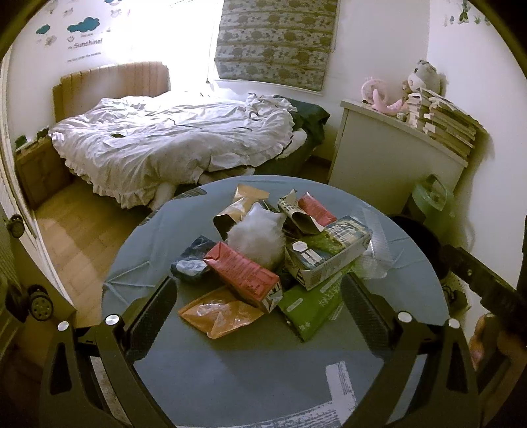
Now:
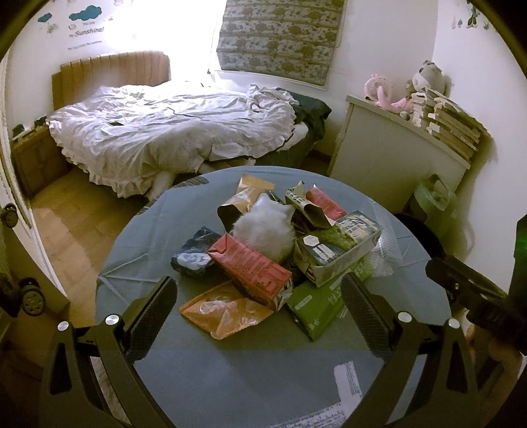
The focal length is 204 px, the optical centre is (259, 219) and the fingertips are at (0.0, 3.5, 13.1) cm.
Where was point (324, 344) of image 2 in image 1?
[315, 345]
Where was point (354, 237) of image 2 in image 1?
[342, 242]
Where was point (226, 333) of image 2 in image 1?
[219, 333]
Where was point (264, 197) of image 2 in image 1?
[257, 206]
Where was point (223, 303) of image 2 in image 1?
[218, 305]
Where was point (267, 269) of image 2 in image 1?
[256, 273]
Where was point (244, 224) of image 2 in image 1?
[236, 233]
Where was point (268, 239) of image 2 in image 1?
[258, 246]
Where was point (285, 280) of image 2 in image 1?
[272, 283]
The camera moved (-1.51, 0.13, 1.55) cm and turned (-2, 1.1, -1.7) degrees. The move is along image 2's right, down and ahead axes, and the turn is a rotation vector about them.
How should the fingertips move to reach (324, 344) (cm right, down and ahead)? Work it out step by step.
Same point in image 1: (315, 345)
Lens distortion: too large to triangulate
Depth ≈ 18.5 cm
Right of the camera ≈ 7.2 cm
Down from the camera ≈ 13.8 cm
From the fingertips = (right, down, depth) − fingertips = (7.2, 13.8, 18.5) − (0.0, 3.5, 13.1) = (7.2, 10.3, 5.4) cm
Would closing now pinch that exact spot? no
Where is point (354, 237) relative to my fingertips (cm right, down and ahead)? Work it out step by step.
Same point in image 1: (342, 242)
Lens distortion: too large to triangulate
Depth ≈ 21.5 cm
Right of the camera ≈ 11.0 cm
Down from the camera ≈ 2.0 cm
From the fingertips = (right, down, depth) − fingertips = (11.0, 2.0, 21.5) − (0.0, 3.5, 13.1) = (11.0, -1.5, 8.4) cm
Would closing now pinch that exact spot? no
